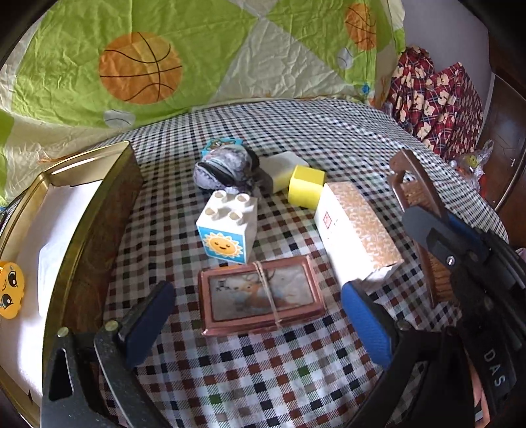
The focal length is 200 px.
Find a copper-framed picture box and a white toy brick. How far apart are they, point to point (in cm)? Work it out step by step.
Copper-framed picture box: at (234, 302), depth ≈ 10.8 cm
White toy brick: at (227, 223), depth ≈ 11.8 cm
Difference in the image plane ≈ 4.5 cm
Depth difference = 11.8 − 10.8 = 1.0 cm
Total distance = √(difference in the image plane² + depth difference²) = √(4.5² + 1.0²) = 4.6 cm
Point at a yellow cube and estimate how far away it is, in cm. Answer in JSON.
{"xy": [305, 186], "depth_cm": 16.4}
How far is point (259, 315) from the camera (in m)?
0.104
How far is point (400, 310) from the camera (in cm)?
11.2
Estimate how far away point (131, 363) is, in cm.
5.3
